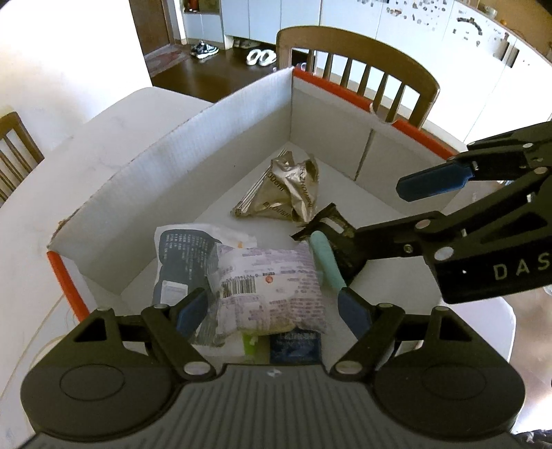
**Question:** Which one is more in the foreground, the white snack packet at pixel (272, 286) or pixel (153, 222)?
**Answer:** the white snack packet at pixel (272, 286)

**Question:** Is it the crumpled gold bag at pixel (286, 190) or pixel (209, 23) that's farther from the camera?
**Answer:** pixel (209, 23)

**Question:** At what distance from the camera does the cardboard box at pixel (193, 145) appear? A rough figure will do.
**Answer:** 20cm

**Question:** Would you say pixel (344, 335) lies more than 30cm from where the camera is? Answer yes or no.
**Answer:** no

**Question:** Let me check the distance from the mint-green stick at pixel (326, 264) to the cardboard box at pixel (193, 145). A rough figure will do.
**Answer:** 15cm

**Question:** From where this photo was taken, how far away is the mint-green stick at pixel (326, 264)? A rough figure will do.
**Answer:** 21cm

